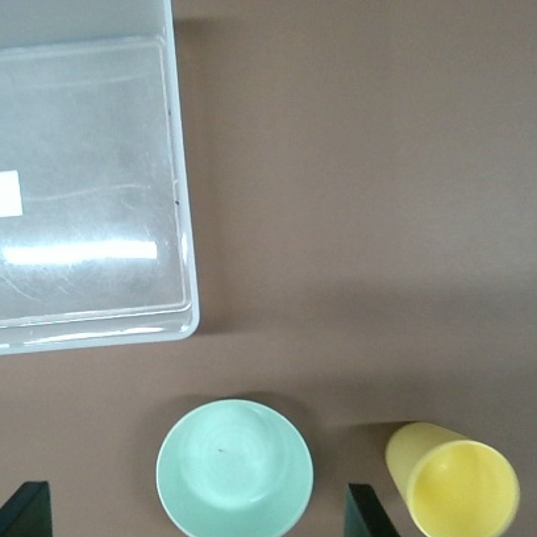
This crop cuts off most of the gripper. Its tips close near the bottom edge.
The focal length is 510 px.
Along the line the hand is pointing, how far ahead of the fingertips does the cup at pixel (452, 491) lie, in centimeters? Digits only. 23.3
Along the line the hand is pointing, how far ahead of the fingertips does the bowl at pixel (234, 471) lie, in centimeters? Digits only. 26.0
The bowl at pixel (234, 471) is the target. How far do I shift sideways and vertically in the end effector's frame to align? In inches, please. right by 0.6; down by 3.5
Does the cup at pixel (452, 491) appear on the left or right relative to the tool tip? right
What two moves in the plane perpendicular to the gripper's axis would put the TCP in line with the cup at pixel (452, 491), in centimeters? right by 18.8; down by 9.4
